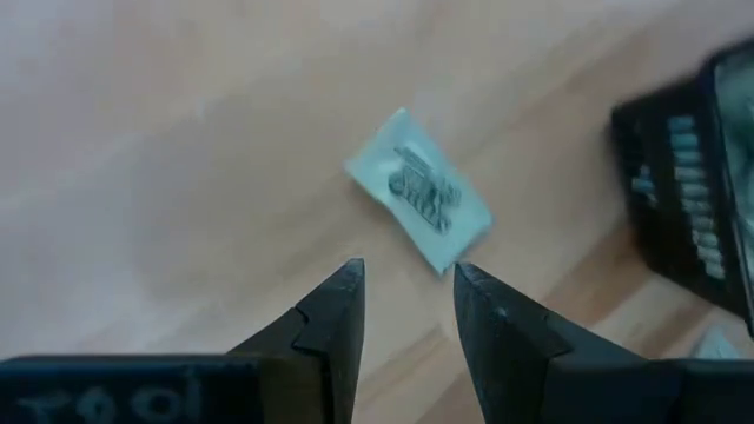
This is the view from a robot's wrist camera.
hand lateral shift for the pale green stevia sachet at pixel column 402, row 170 (m; count right as positive) = -0.001
the pale green stevia sachet at pixel column 402, row 170 camera depth (m) = 0.154
